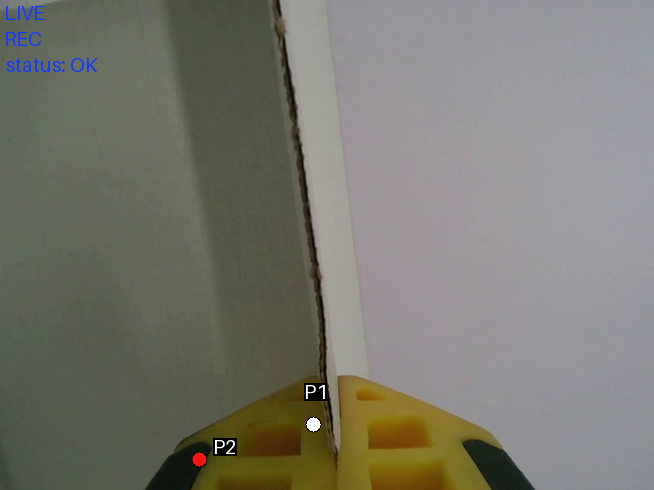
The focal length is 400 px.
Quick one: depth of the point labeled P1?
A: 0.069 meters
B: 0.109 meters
A
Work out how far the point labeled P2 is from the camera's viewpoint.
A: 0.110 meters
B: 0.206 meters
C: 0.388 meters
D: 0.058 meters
D
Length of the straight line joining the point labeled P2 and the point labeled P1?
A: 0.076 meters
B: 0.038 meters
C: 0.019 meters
C
